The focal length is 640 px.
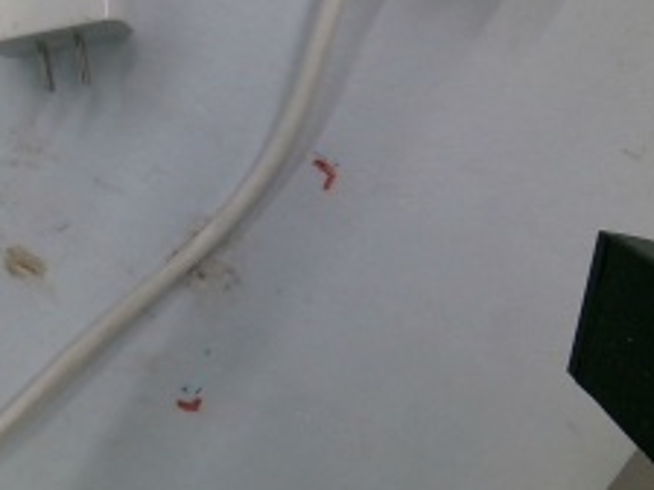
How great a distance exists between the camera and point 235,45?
0.703 ft

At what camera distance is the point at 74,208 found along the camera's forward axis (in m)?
0.215

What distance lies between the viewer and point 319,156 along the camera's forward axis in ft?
0.727

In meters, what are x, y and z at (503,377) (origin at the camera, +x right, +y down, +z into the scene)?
(0.061, 0.047, 0.237)

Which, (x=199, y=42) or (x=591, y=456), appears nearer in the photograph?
(x=199, y=42)

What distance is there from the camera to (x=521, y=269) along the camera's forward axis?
23.3cm

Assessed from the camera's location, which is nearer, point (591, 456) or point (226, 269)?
point (226, 269)

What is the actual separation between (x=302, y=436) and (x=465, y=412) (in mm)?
59

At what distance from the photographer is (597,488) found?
0.806ft

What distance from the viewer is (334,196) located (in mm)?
224

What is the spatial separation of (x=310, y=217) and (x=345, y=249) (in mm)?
17

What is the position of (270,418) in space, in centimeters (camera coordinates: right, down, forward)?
(-2.1, 6.4, 23.1)

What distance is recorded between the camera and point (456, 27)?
0.725 feet

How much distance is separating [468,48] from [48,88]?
0.144 m

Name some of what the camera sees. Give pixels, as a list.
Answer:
- cable (243, 205)

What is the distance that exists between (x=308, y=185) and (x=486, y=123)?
6.3cm

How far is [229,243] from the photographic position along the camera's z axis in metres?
0.222
